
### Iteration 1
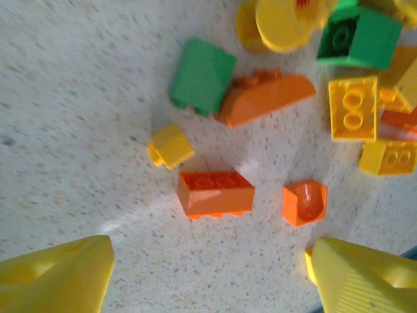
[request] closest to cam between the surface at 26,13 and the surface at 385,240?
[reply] the surface at 26,13
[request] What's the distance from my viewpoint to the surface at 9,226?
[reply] 6.4 inches

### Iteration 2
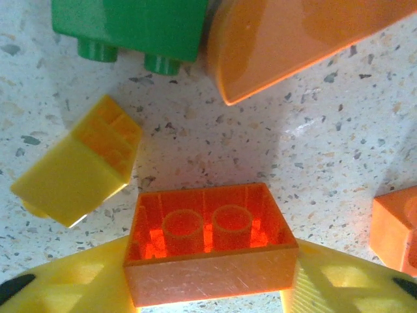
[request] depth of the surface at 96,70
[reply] 2.8 inches
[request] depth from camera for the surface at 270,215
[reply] 3.3 inches
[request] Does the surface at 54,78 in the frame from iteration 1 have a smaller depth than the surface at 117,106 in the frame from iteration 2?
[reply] no
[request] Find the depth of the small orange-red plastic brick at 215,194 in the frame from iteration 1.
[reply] 6.5 inches
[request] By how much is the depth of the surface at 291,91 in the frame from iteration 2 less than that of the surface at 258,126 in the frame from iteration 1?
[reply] 4.5 inches
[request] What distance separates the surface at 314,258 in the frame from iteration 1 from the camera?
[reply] 3.6 inches
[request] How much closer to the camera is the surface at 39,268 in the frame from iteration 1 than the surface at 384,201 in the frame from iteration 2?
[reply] 1.4 inches
